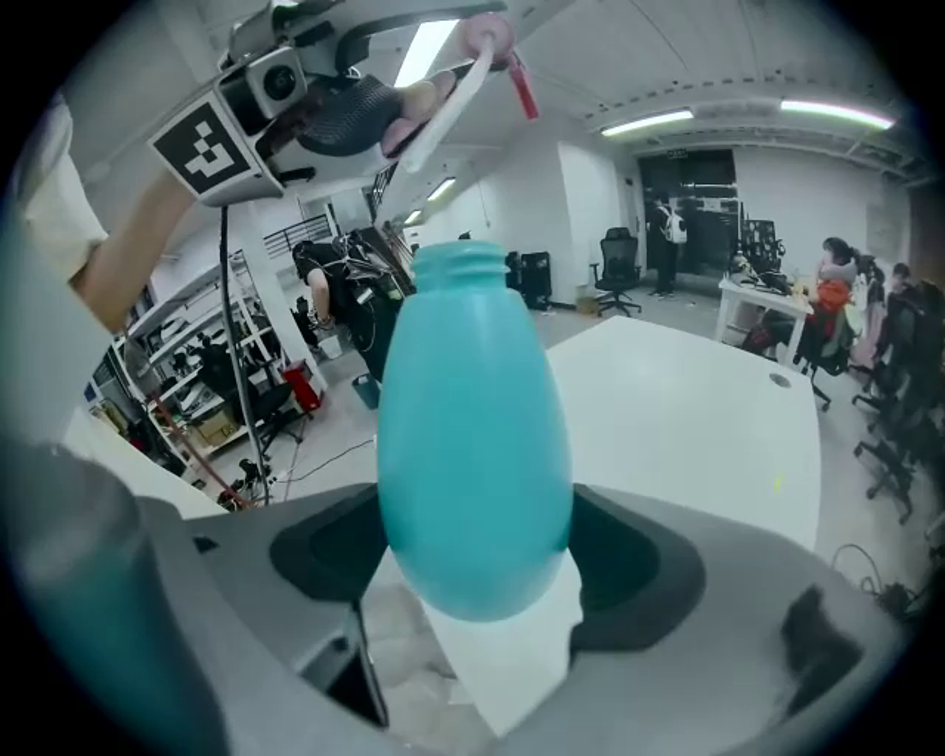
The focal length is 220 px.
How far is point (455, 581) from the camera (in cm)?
6.3
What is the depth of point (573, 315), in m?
3.136
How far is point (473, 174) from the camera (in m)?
3.423
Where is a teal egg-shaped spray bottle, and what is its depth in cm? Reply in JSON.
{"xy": [474, 458], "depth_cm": 5.8}
